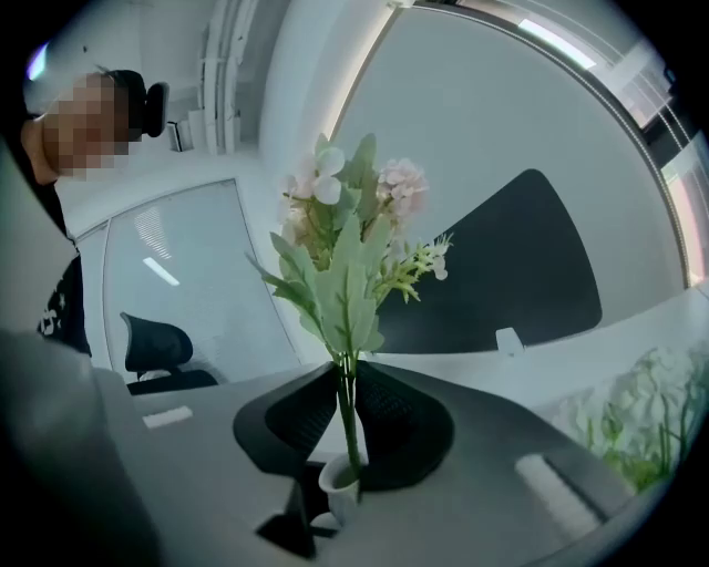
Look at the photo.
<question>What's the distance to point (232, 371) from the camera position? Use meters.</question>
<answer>0.724</answer>
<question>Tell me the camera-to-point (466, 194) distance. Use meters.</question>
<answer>0.335</answer>
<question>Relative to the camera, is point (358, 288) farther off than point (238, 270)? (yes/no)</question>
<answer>No</answer>
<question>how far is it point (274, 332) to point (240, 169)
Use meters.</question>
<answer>1.402</answer>
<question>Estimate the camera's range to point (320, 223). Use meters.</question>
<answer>0.109</answer>
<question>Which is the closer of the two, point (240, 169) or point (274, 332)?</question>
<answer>point (274, 332)</answer>
